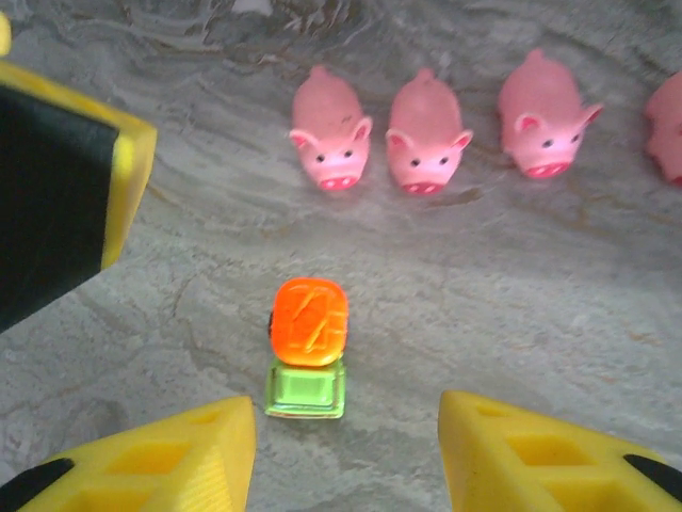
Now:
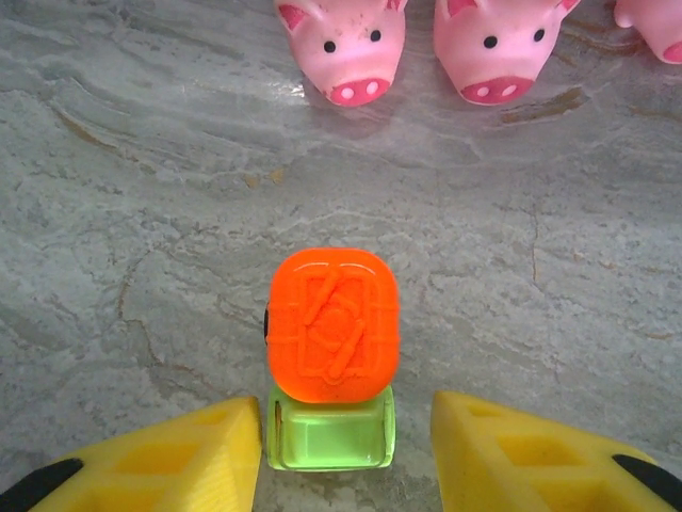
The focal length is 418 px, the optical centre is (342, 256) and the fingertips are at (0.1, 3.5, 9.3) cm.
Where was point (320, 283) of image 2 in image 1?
[303, 296]
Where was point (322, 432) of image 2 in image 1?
[298, 382]
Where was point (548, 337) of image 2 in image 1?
[447, 345]
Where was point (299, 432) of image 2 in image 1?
[285, 380]
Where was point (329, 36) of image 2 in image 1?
[320, 153]
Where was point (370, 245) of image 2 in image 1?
[339, 279]
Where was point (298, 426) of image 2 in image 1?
[285, 377]
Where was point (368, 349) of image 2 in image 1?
[326, 334]
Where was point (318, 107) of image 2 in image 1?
[312, 188]
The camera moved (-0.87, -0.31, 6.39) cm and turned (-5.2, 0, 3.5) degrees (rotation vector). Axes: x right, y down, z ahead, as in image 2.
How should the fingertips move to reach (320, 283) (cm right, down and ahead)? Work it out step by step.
Match in image 1: (303, 296)
Lens distortion: small
Without the rotation = (303, 296) rotated by (5.2, 0, -3.5) degrees = (305, 260)
Parallax in y = 260 - 283 = -23 px
Pixels from centre = 260 - 256 = 4 px
Depth = (focal length * move down - pixels from centre * move ahead) / parallax = (418 * (-0.31) - 4 * 6.39) / (-23) = (-129.58 - 25.56) / (-23) = -155.14 / (-23) = 6.7 cm
Right of the camera = (x - centre x) * depth / focal length = (320 - 342) * 6.7 / 418 = -0.4 cm
Down from the camera = (y - centre y) * depth / focal length = (283 - 256) * 6.7 / 418 = 0.4 cm
Offset = (right, down, depth) - fingertips = (-0.4, 0.4, 6.7) - (0.1, 3.5, 9.3) = (-0.5, -3.1, -2.6) cm
Would the fingertips close on that exact spot? no
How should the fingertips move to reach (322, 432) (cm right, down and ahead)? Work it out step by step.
Match in image 1: (298, 382)
Lens distortion: small
Without the rotation = (298, 382) rotated by (5.2, 0, -3.5) degrees = (305, 344)
Parallax in y = 344 - 432 = -88 px
Pixels from centre = 344 - 256 = 88 px
Depth = (focal length * move down - pixels from centre * move ahead) / parallax = (418 * (-0.31) - 88 * 6.39) / (-88) = (-129.58 - 562.32) / (-88) = -691.9 / (-88) = 7.9 cm
Right of the camera = (x - centre x) * depth / focal length = (322 - 342) * 7.9 / 418 = -0.4 cm
Down from the camera = (y - centre y) * depth / focal length = (432 - 256) * 7.9 / 418 = 3.3 cm
Offset = (right, down, depth) - fingertips = (-0.4, 3.3, 7.9) - (0.1, 3.5, 9.3) = (-0.5, -0.2, -1.4) cm
Would the fingertips close on that exact spot? yes
